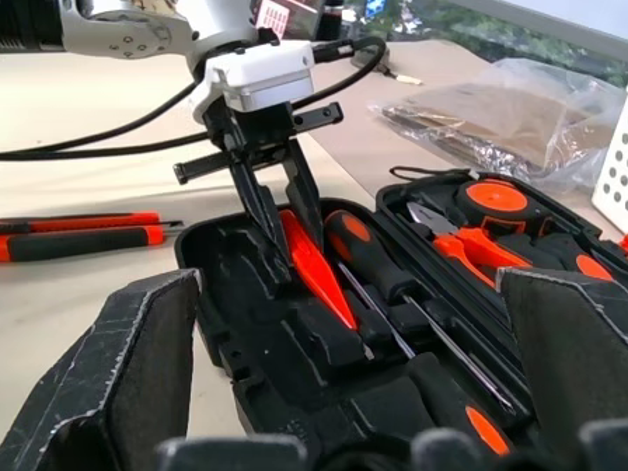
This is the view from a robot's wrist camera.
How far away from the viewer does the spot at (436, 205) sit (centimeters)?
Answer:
41.5 cm.
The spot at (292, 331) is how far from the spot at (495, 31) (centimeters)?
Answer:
84.9 cm.
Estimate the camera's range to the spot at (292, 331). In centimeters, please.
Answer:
30.2 cm.
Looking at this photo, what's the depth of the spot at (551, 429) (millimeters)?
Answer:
86 mm.
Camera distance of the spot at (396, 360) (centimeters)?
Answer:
28.3 cm.
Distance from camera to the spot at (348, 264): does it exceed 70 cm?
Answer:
No.
